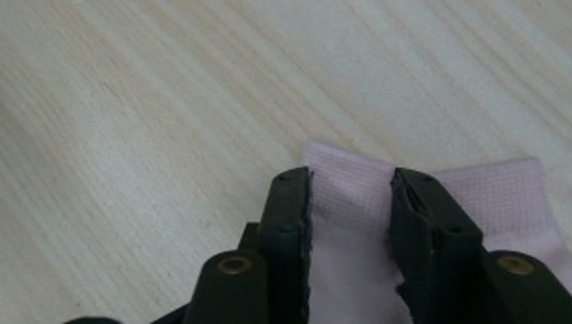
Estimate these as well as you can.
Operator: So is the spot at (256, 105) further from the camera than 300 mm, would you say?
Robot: no
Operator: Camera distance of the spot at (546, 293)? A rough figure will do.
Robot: 58 mm
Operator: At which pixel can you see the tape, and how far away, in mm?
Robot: not visible
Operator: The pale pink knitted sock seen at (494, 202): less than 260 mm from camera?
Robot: yes
